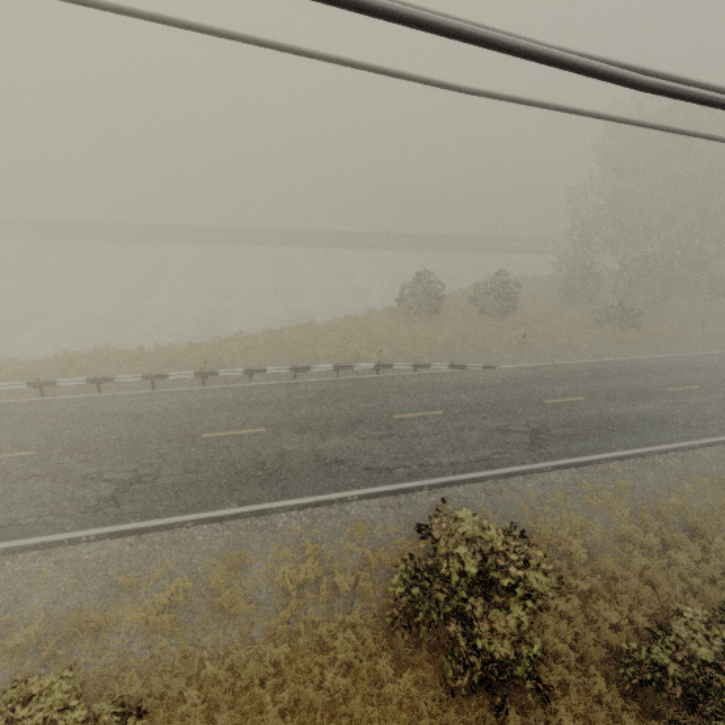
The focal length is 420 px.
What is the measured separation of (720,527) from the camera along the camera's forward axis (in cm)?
1381

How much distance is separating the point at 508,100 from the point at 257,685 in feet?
37.2

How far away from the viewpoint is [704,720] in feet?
26.6

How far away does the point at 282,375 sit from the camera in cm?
2014

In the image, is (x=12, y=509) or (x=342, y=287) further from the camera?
(x=342, y=287)

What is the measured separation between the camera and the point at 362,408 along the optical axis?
17.7 metres

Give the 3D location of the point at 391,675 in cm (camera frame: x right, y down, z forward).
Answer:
(62, 673, 912)

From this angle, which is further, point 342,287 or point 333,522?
point 342,287

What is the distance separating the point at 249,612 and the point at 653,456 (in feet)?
52.2

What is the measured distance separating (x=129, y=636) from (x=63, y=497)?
5.11m

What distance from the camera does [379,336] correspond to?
81.1 feet

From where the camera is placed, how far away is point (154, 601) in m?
10.3

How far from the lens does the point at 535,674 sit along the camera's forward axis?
9.63 metres

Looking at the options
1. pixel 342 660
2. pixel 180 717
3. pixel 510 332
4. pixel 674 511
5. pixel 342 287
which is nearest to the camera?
pixel 180 717

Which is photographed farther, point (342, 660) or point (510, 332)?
point (510, 332)

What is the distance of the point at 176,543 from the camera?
11.7m

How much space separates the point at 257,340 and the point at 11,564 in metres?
14.4

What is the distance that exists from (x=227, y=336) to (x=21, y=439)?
33.5ft

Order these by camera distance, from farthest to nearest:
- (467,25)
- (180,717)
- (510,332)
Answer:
1. (510,332)
2. (180,717)
3. (467,25)
